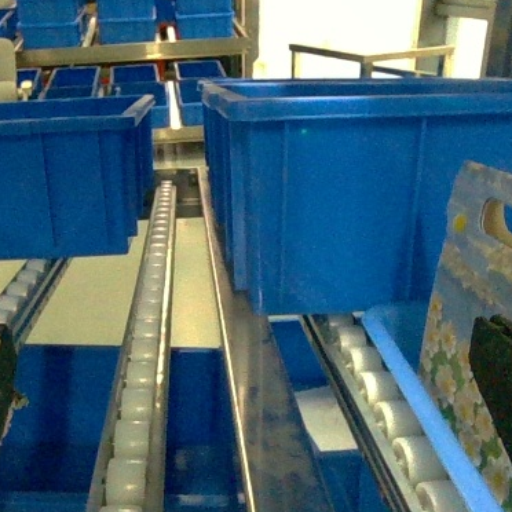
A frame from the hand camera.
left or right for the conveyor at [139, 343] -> It's left for the conveyor at [139, 343].
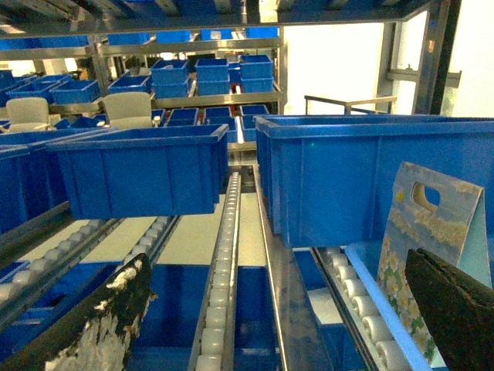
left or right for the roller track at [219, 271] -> It's left for the roller track at [219, 271].
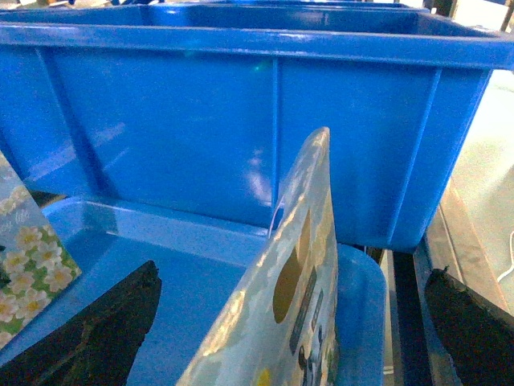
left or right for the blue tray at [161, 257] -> It's left for the blue tray at [161, 257].
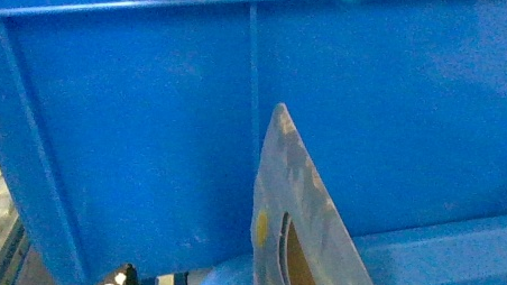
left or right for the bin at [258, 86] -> It's left for the bin at [258, 86].
